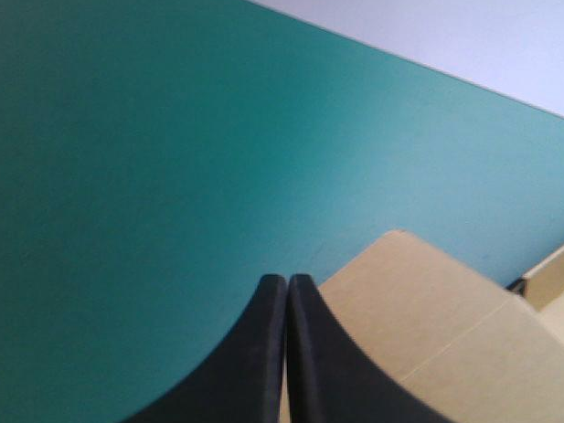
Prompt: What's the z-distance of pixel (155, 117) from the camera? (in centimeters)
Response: 57.2 centimeters

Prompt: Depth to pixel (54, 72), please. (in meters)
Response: 0.615 meters

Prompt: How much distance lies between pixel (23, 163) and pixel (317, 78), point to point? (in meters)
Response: 0.383 meters

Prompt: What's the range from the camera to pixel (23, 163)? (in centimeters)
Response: 55.6 centimeters

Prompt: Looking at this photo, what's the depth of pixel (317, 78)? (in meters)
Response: 0.585 meters

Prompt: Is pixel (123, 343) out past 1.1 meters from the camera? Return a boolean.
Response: false

